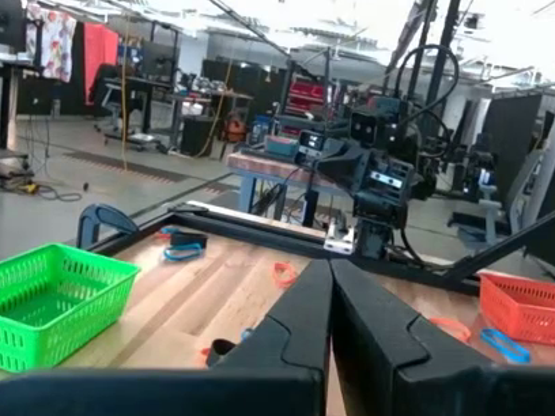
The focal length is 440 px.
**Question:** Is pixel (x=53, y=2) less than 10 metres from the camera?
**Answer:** Yes.

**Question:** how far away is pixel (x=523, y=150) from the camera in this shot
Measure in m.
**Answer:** ~3.64 metres.

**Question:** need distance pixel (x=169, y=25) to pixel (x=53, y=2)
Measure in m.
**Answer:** ~1.32 metres.

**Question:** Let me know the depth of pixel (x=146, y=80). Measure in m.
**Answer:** ~4.74 metres.

